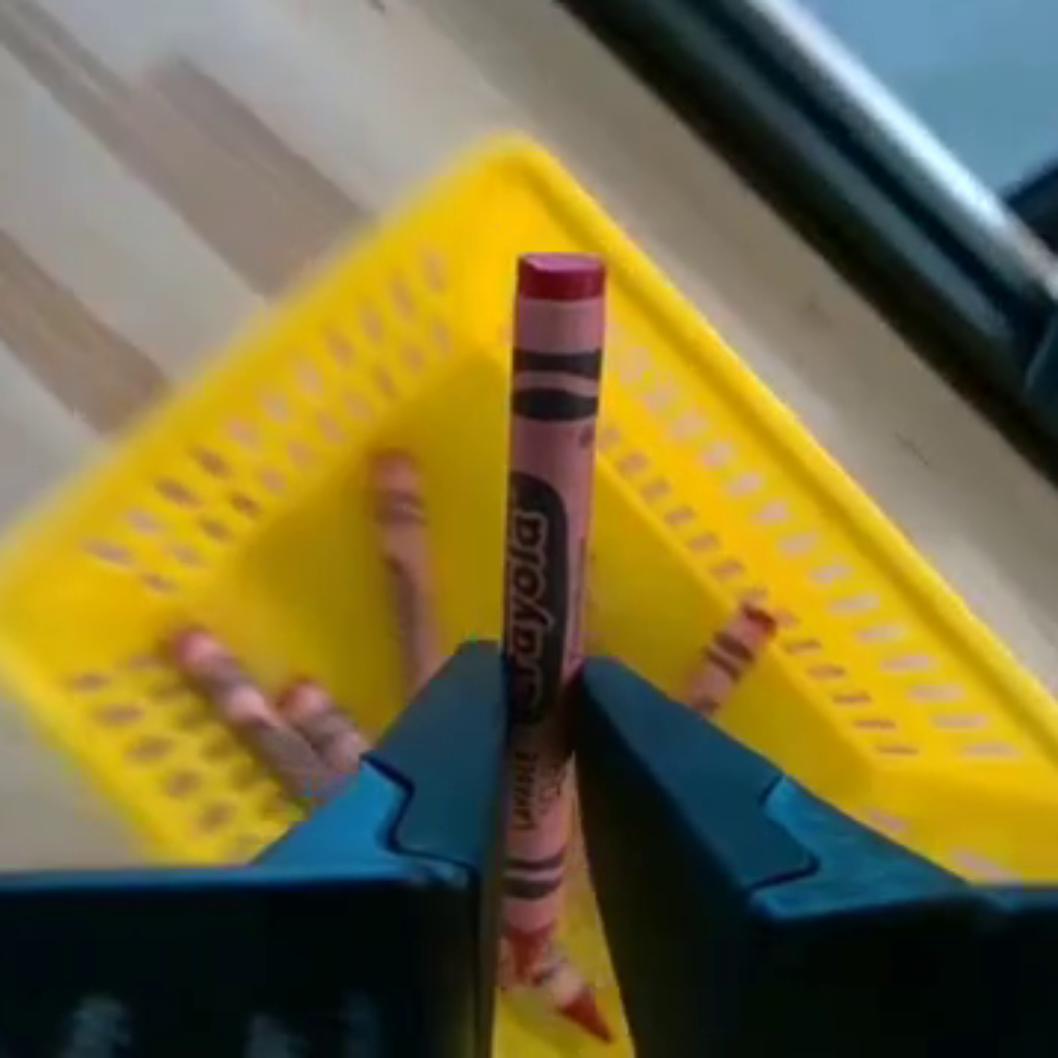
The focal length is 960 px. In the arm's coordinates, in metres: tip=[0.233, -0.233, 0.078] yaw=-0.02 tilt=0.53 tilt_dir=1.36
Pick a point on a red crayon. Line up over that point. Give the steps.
Red crayon: pixel (540, 478)
Spot straight below the gripper: (475, 685)
Offset right in the picture ≈ -0.007 m (measured in the arm's xy plane; from this camera angle, the point appears right of the landing spot)
Offset up in the picture ≈ 0.019 m
Picture right, in the arm's axes = (cos(yaw), sin(yaw)) = (cos(-0.02), sin(-0.02)) = (1.000, -0.020)
Picture up, in the arm's axes = (-sin(yaw), cos(yaw)) = (0.020, 1.000)
Move = offset right × picture right + offset up × picture up = -0.007 × (1.000, -0.020) + 0.019 × (0.020, 1.000) = (-0.007, 0.019) m
Goal = tip + move = (0.233, -0.233) + (-0.007, 0.019) = (0.226, -0.214) m
Length of the move = √((-0.007)² + 0.019²) = 0.02025 m
Lined up already (within 0.02 m)? 0.02025 ≥ 0.02, so no
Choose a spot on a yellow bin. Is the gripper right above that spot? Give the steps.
Yellow bin: pixel (780, 632)
Spot straight below the gripper: (475, 685)
Offset right in the picture ≈ 0.060 m
Offset up in the picture ≈ 0.010 m
Picture right, in the arm's axes = (cos(yaw), sin(yaw)) = (cos(-0.02), sin(-0.02)) = (1.000, -0.020)
Picture up, in the arm's axes = (-sin(yaw), cos(yaw)) = (0.020, 1.000)
Move = offset right × picture right + offset up × picture up = 0.060 × (1.000, -0.020) + 0.010 × (0.020, 1.000) = (0.060, 0.009) m
Goal = tip + move = (0.233, -0.233) + (0.060, 0.009) = (0.293, -0.224) m
Length of the move = √(0.060² + 0.009²) = 0.061 m
Lined up (within 0.02 m)? 0.061 ≥ 0.02, so no
